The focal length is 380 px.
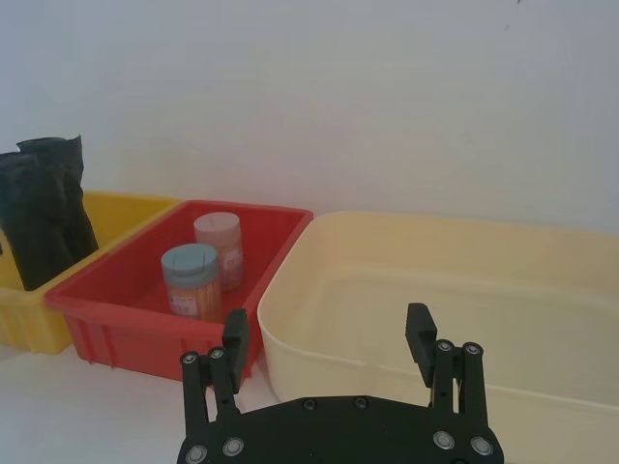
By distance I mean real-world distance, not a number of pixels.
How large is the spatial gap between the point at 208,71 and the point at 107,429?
1.360ft

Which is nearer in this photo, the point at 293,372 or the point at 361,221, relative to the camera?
the point at 293,372

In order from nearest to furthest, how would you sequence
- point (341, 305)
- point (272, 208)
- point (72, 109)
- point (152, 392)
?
point (152, 392)
point (341, 305)
point (272, 208)
point (72, 109)

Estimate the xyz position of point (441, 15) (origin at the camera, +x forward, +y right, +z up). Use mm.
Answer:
(402, 139, 231)

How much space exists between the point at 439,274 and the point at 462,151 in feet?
0.495

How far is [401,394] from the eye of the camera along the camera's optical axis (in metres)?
0.216

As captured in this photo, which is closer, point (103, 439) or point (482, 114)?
point (103, 439)

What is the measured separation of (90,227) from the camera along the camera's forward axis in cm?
45.9

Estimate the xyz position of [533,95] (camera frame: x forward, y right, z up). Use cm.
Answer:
(41.0, 24.2, 14.9)

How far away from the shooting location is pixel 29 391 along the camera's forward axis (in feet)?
1.006

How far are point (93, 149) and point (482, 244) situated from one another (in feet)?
1.861

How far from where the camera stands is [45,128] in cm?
58.2

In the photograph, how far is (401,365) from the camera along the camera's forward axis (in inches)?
13.46

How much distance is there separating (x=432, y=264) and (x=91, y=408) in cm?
36.6

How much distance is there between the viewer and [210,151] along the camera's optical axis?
0.537 meters

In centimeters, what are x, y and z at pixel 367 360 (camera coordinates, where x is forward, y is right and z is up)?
(34.8, 5.1, -11.7)

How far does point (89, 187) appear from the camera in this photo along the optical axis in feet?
1.978

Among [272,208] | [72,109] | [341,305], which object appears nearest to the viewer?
[341,305]

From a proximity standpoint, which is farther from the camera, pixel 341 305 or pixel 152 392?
pixel 341 305

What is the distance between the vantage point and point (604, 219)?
17.30 inches

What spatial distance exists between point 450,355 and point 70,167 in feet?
1.443

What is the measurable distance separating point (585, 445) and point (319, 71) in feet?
1.404

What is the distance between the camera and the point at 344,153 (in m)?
0.498
